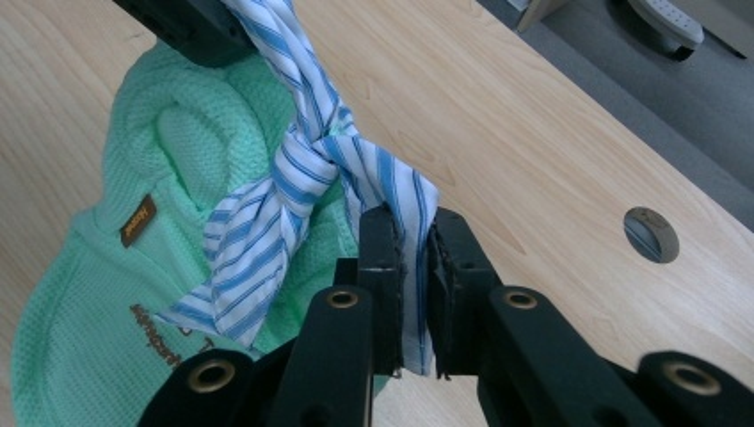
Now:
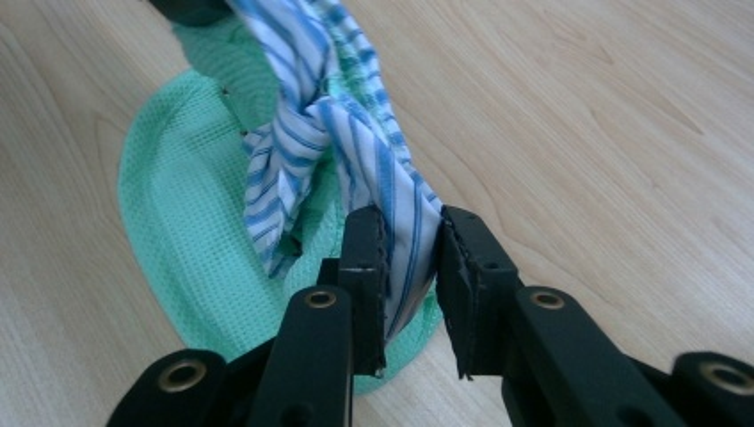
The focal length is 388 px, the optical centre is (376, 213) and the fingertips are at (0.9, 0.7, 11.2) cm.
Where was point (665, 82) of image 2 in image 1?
[501, 201]
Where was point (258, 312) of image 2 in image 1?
out of view
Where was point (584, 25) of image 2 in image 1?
[434, 145]
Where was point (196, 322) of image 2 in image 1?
out of view
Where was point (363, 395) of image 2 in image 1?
out of view
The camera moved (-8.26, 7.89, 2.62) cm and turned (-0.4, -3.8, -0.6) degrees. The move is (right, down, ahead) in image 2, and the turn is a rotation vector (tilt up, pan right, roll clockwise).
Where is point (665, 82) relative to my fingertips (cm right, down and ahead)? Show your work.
In image 1: (501, 201)
Lens distortion: small
Corrected for the turn = (501, 201) rotated by (0.4, 3.8, 0.6) degrees = (530, 199)
Disparity in x = 530 - 665 = -135 px
Pixels from centre = 530 - 376 = 154 px
Depth = (focal length × move right - pixels from centre × move ahead) / disparity = (388 × (-8.26) - 154 × 2.62) / (-135) = (-3204.88 - 403.48) / (-135) = -3608.36 / (-135) = 26.7 cm
Right of the camera ≈ 20.2 cm
Down from the camera ≈ -9.1 cm
From the fingertips = (right, down, depth) - fingertips = (20.2, -9.1, 26.7) - (0.9, 0.7, 11.2) = (19.3, -9.8, 15.5) cm
Between the fingers? no
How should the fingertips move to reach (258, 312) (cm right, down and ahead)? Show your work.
In image 1: out of view, so can't triangulate
Depth by eye ≈ 15.8 cm
Right of the camera = (x - centre x) × depth / focal length = (258 - 376) × 15.8 / 388 = -4.8 cm
Down from the camera = (y - centre y) × depth / focal length = (312 - 213) × 15.8 / 388 = 4.0 cm
From the fingertips = (right, down, depth) - fingertips = (-4.8, 4.0, 15.8) - (0.9, 0.7, 11.2) = (-5.7, 3.3, 4.6) cm
Between the fingers? no
